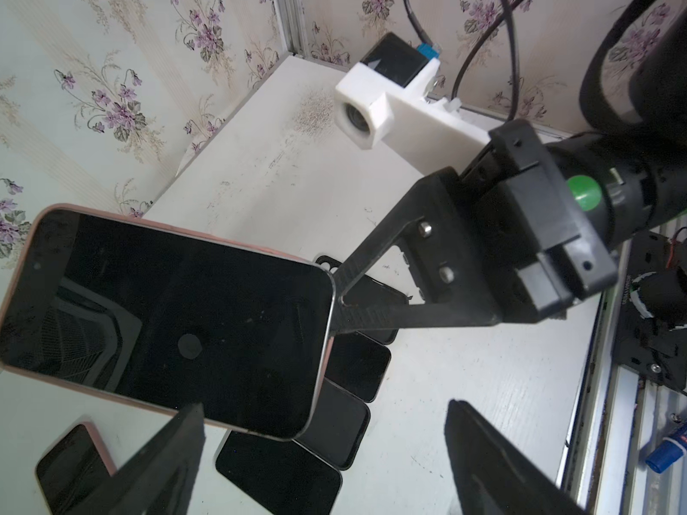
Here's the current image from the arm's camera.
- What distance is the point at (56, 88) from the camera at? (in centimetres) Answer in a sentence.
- The depth of the point at (56, 88) is 38.3 cm.
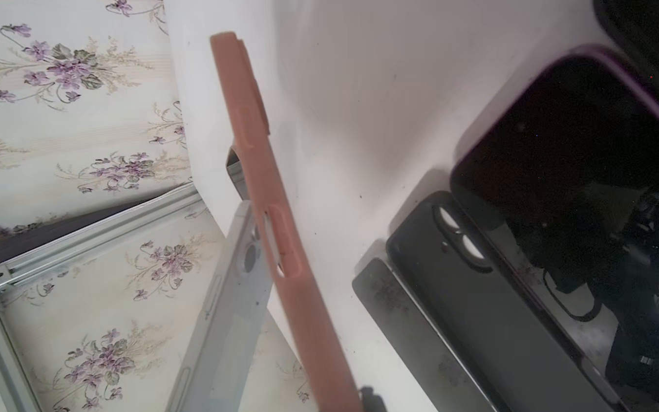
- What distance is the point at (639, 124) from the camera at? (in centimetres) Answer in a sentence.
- The depth of the point at (639, 124) is 8.7 cm.
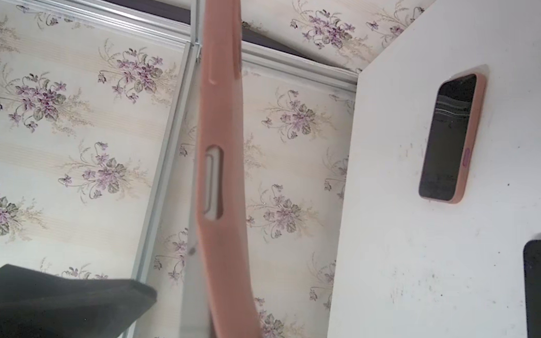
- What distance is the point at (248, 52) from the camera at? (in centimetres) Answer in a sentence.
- The depth of the point at (248, 52) is 80.4 cm.
